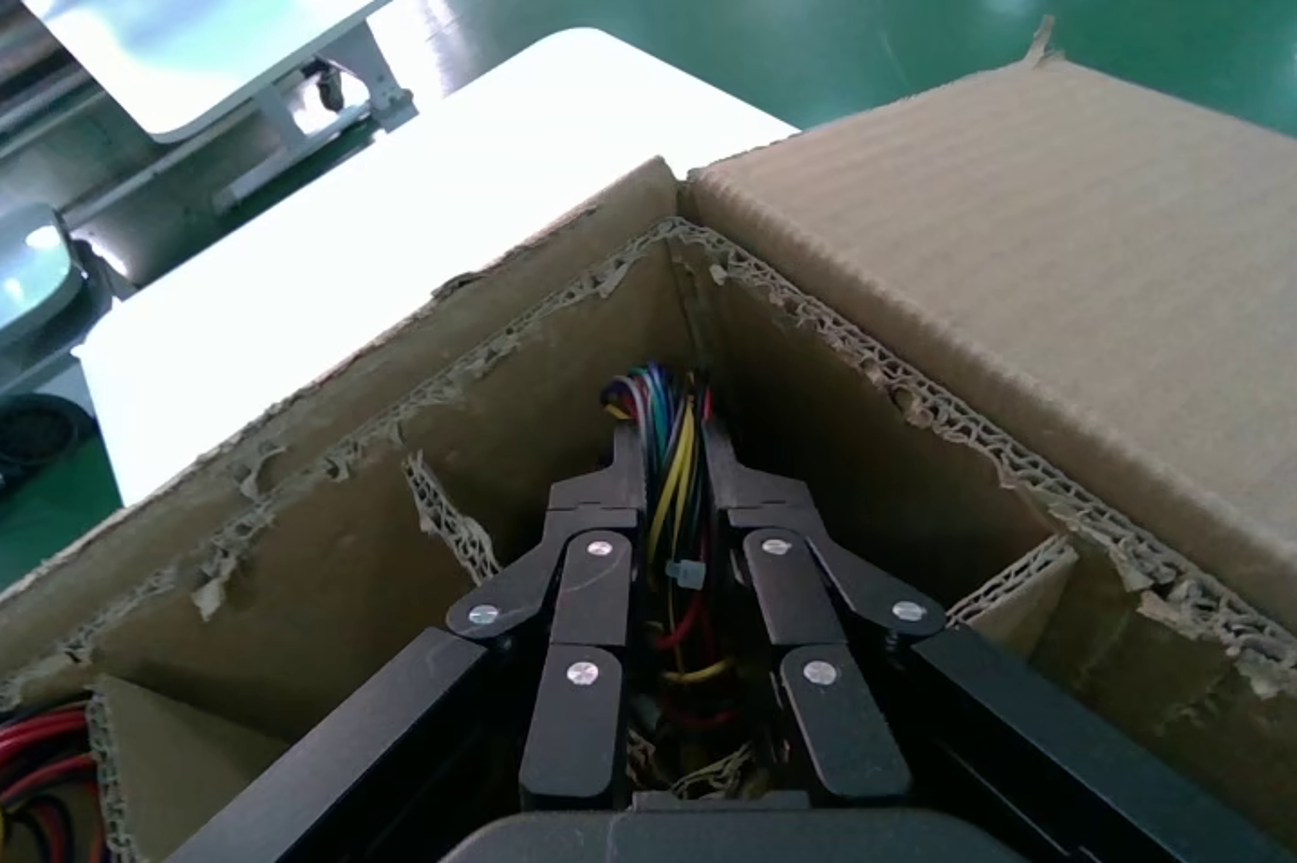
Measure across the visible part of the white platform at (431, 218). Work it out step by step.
Real size ≈ 59.4 cm
Endpoints: (96, 407), (686, 76)
Size in the image = √((686 - 96)² + (407 - 76)²) = 677 px
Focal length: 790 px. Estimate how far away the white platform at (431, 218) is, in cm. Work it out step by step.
Depth = focal length × real size / size in the image = 790 × 59.4 / 677 = 69.3 cm
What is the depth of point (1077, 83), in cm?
22.0
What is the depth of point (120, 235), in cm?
208.0
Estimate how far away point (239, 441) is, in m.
0.172
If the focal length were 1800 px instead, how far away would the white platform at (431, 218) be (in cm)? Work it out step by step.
Depth = focal length × real size / size in the image = 1800 × 59.4 / 677 = 157.9 cm
